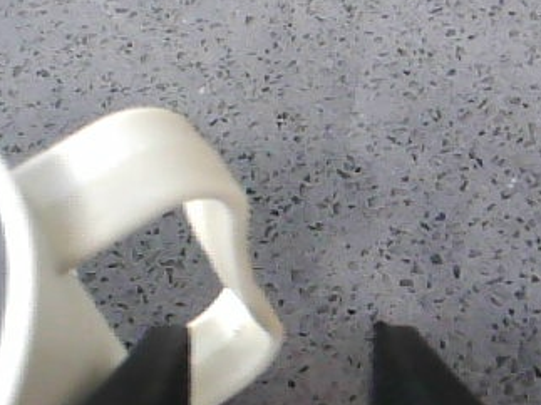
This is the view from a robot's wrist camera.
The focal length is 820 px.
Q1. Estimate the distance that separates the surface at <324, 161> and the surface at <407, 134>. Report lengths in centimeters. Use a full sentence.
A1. The actual distance between the surface at <324, 161> and the surface at <407, 134> is close to 2.3 centimeters.

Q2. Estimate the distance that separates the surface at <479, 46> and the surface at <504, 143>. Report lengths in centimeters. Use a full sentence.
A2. The actual distance between the surface at <479, 46> and the surface at <504, 143> is close to 3.3 centimeters.

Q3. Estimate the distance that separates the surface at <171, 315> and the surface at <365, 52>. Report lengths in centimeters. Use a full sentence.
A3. The actual distance between the surface at <171, 315> and the surface at <365, 52> is close to 9.2 centimeters.

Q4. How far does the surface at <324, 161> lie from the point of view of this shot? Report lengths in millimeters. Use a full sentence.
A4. The range from the camera to the surface at <324, 161> is 214 millimeters.

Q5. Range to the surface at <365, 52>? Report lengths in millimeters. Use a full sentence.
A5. From the viewpoint of this photo, the surface at <365, 52> is 231 millimeters away.

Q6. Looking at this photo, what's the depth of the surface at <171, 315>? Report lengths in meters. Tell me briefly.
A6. The surface at <171, 315> sits 0.198 meters from the camera.

